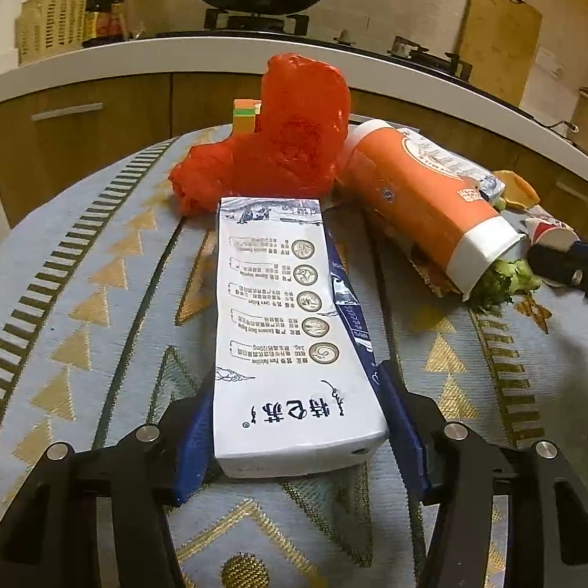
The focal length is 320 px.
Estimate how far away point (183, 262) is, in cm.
18.1
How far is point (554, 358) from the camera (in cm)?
16.8
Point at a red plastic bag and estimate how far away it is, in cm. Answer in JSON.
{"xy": [282, 142], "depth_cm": 17.0}
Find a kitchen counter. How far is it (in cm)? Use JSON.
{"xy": [198, 52], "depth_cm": 32.1}
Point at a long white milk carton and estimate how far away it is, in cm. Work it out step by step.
Position in the image: (282, 321)
Endpoints: (216, 338), (356, 338)
Size in the image = 356 - 216 = 140 px
Real size ≈ 5.2 cm
Depth = focal length × real size / size in the image = 320 × 5.2 / 140 = 11.9 cm
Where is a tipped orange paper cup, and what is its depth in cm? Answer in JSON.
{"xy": [424, 205], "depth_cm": 14.9}
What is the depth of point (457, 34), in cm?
71.5
